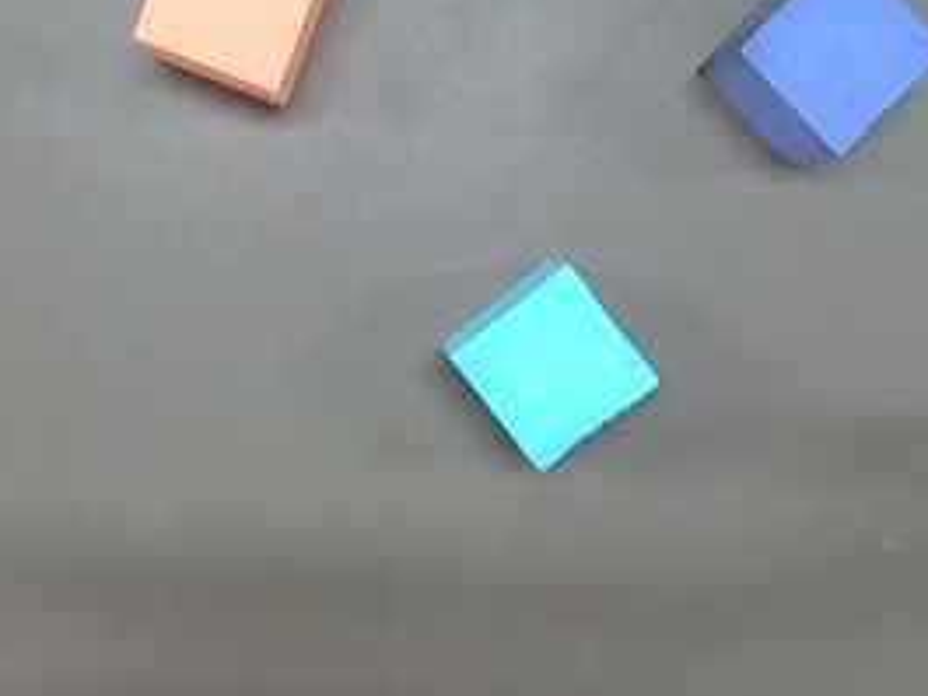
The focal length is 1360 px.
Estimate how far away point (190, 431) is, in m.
0.602
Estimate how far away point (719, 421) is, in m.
0.600
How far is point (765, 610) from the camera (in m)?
0.612
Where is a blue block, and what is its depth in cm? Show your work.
Pixel: (544, 354)
Endpoints: (501, 300), (598, 424)
Apparent size = sqrt((598 - 501)^2 + (424 - 300)^2) = 157 px
Physical size: about 6.3 cm
Distance = focal length * physical size / apparent size = 1360 * 6.3 / 157 = 54.6 cm
